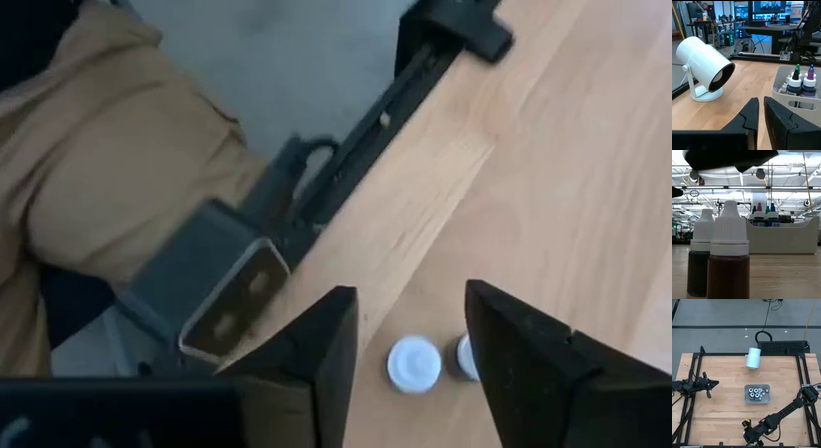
Prompt: how far ahead of the gripper tips is the black frame rail at [346, 157] along its axis
In centimeters, please.
Response: Approximately 10.7 centimeters.

Prompt: Would a move to the left bring the gripper in line with the black frame rail at [346, 157]? True or false?
Response: True.

Prompt: In the gripper frame, how far must I translate up or down so I'm aligned with the black frame rail at [346, 157] (centimeters)?
Response: Up by 1.7 centimeters.

